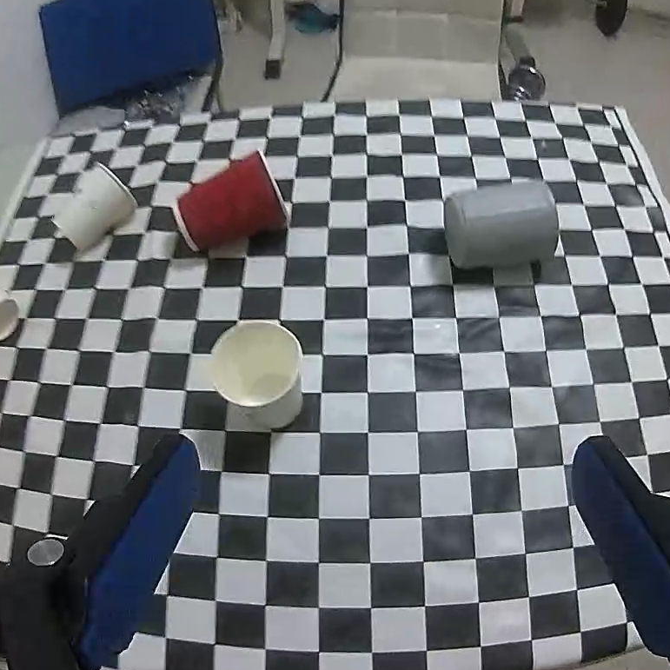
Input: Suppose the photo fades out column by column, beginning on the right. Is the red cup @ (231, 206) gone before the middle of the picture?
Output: no
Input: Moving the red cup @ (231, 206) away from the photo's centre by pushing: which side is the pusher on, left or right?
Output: right
